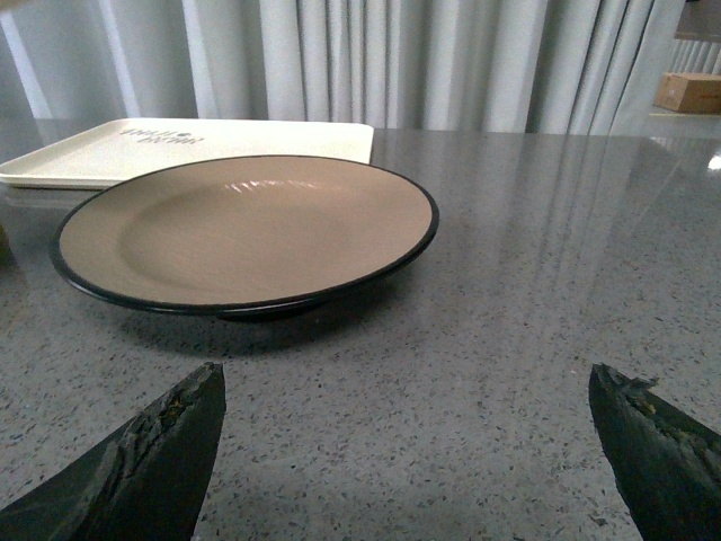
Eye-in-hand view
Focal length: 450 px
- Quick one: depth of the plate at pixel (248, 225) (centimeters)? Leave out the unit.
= 32.3
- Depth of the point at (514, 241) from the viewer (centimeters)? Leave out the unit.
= 35.4
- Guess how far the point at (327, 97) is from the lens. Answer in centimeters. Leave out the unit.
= 67.9
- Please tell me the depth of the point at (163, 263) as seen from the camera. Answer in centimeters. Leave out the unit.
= 26.7
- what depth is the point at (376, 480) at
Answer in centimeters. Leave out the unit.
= 17.0
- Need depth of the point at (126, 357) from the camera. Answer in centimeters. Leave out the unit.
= 22.8
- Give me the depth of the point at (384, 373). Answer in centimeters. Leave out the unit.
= 22.1
